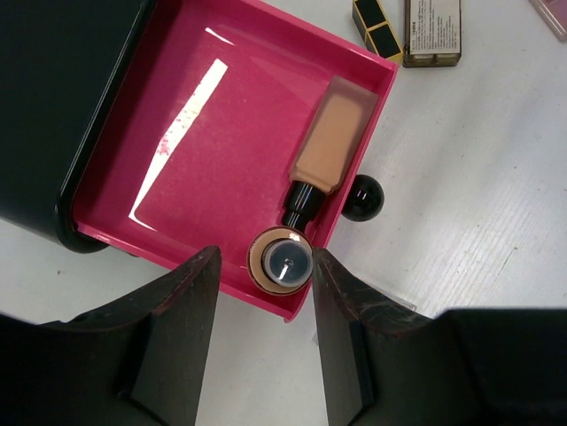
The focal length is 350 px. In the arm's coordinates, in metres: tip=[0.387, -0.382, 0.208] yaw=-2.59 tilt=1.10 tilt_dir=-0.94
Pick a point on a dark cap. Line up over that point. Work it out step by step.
Dark cap: pixel (280, 260)
Going straight down, the gripper lands at: (275, 260)
Offset right in the picture ≈ 0.002 m
Offset up in the picture ≈ 0.000 m
Picture right, in the arm's axes = (cos(yaw), sin(yaw)) = (cos(-2.59), sin(-2.59)) = (-0.852, -0.524)
Picture up, in the arm's axes = (-sin(yaw), cos(yaw)) = (0.524, -0.852)
Move = offset right * picture right + offset up * picture up = 0.002 * (-0.852, -0.524) + 0.000 * (0.524, -0.852) = (-0.002, -0.001) m
New position = tip + move = (0.387, -0.382) + (-0.002, -0.001) = (0.385, -0.383) m
Length of the move = sqrt((-0.002)^2 + (-0.001)^2) = 0.002 m
Lined up already (within 0.02 m)? 0.002 < 0.02, so yes
